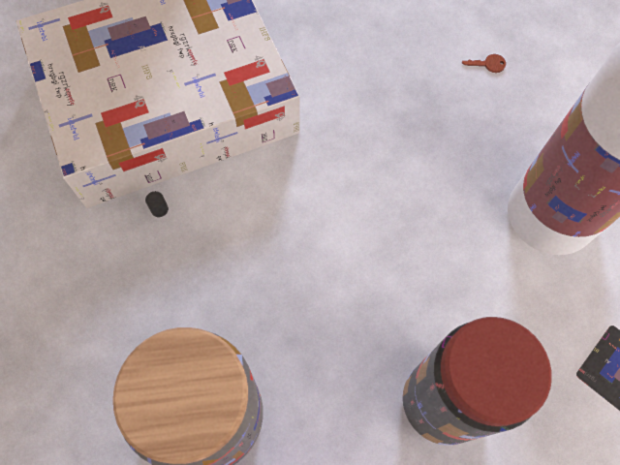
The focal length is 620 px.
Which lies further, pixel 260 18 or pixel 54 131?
pixel 260 18

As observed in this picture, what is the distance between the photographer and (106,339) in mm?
479

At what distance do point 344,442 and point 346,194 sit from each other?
0.202m

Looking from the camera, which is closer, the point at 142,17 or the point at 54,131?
the point at 54,131

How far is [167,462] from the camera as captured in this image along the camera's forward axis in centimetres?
33.6

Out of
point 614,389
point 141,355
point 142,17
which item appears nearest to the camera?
point 141,355

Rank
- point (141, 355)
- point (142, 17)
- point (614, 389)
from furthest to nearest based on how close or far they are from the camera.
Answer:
point (142, 17) → point (614, 389) → point (141, 355)

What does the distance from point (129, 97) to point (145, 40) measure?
5.8 cm

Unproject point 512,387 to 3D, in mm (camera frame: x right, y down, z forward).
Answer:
(109, 83, 330)

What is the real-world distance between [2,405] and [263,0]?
43.0 cm

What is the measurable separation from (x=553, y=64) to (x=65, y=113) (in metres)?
0.442

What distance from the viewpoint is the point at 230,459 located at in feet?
1.290

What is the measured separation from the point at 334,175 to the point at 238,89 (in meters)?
0.110

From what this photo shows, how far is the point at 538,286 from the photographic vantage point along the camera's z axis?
501 mm

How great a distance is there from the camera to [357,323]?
1.598ft

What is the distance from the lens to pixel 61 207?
1.710 feet

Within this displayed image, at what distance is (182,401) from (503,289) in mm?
279

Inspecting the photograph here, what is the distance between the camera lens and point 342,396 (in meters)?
0.465

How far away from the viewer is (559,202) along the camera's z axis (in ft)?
1.461

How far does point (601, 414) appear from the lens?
46.3cm

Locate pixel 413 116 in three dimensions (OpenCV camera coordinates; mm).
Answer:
(94, -105, 561)

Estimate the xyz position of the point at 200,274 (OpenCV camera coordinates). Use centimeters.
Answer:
(-8.9, 3.4, 50.0)

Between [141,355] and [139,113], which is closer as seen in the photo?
[141,355]
